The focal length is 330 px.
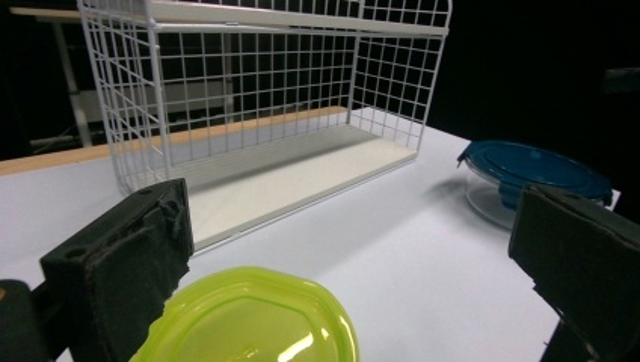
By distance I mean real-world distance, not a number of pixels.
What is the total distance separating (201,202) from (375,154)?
272mm

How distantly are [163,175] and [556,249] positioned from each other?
394mm

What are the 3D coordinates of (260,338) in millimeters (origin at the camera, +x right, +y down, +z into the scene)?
(-31, 82, 171)

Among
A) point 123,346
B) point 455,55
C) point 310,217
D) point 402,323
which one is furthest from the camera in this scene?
point 455,55

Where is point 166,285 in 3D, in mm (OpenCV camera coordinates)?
(-37, 25, 78)

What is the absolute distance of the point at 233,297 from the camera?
188mm

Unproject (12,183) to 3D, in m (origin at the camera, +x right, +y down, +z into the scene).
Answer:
(-0.349, 0.002, 0.370)

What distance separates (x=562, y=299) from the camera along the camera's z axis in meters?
0.073

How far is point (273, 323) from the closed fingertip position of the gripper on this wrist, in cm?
10.1

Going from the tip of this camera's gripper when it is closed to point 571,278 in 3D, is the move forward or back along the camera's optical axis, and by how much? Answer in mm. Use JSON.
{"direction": "back", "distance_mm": 43}

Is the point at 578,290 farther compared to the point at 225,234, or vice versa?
the point at 225,234

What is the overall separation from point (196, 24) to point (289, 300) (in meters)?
0.192

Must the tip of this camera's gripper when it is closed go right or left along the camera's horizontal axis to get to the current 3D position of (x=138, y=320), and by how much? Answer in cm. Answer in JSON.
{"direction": "left", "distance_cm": 4.7}

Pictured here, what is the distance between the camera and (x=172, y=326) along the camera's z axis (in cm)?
16.5

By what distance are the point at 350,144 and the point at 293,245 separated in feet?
0.847

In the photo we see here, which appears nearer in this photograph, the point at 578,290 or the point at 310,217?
the point at 578,290

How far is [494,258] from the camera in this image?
330 millimetres

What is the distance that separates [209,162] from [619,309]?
1.385 feet

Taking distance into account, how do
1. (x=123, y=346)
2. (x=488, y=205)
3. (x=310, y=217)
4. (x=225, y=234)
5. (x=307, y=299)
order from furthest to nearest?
(x=488, y=205) > (x=310, y=217) > (x=225, y=234) > (x=307, y=299) > (x=123, y=346)

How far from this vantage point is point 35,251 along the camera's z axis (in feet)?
0.919

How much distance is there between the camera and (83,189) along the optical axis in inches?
14.68

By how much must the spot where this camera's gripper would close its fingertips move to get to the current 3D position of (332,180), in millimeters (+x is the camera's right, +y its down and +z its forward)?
(7, -9, 304)

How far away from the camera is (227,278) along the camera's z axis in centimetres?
19.6

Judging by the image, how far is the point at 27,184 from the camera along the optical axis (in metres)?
0.371

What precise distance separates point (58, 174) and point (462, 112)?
1294 mm

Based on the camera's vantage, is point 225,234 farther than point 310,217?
No

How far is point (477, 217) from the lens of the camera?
15.65 inches
